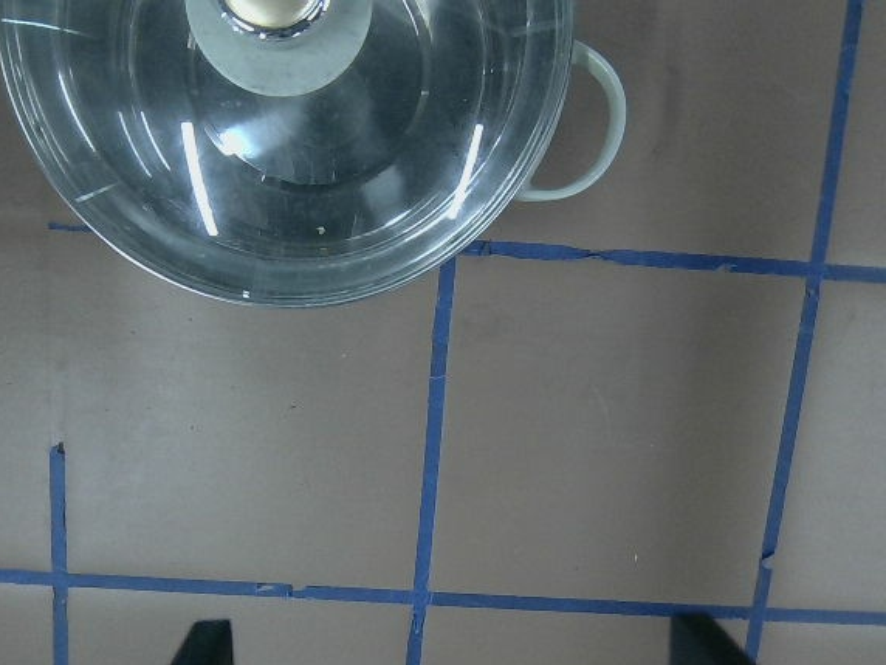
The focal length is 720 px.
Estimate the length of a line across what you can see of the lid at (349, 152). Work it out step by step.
Actual size ~ 22.2 cm
Edges: (36, 152), (542, 152)
Apparent size = 542 - 36 = 506 px
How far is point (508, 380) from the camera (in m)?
0.47
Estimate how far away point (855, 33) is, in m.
0.44
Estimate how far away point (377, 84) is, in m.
0.41
